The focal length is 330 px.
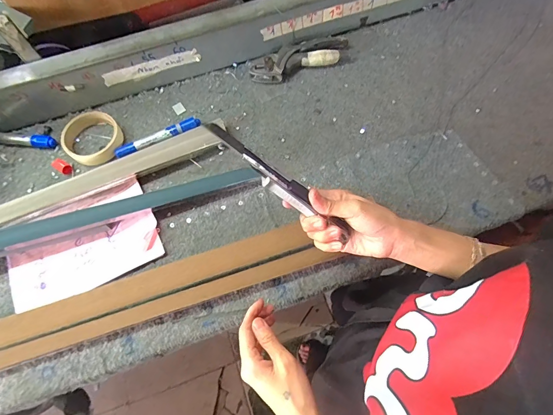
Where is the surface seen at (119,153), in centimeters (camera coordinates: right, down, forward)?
(-24.3, -8.3, 51.0)

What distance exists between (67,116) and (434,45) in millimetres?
651

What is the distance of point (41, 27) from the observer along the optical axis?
0.503m

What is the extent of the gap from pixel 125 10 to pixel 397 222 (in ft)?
1.716

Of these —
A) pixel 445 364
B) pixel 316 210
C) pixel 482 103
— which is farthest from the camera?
pixel 482 103

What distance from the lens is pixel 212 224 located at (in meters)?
0.475

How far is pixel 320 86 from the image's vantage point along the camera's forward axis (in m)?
0.563

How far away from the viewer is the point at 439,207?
0.467 m

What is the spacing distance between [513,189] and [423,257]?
0.228 meters

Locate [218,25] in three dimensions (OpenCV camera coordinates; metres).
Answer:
(-0.089, -0.279, 0.506)

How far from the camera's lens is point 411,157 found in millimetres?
500

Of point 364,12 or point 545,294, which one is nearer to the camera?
point 545,294

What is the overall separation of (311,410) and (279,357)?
0.186 feet

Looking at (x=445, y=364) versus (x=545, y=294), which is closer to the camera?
(x=545, y=294)

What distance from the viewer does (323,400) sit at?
43.5 cm

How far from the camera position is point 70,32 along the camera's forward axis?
0.527 meters

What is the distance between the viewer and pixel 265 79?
0.560m

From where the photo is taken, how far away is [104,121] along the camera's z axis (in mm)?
541

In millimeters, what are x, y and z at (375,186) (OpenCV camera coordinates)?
(141, -30, 473)

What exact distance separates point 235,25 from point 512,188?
48.5 centimetres

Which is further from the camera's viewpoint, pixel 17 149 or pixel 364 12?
pixel 364 12

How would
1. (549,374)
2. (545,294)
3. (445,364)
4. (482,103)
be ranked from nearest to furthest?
1. (549,374)
2. (545,294)
3. (445,364)
4. (482,103)

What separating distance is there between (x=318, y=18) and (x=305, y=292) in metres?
0.448
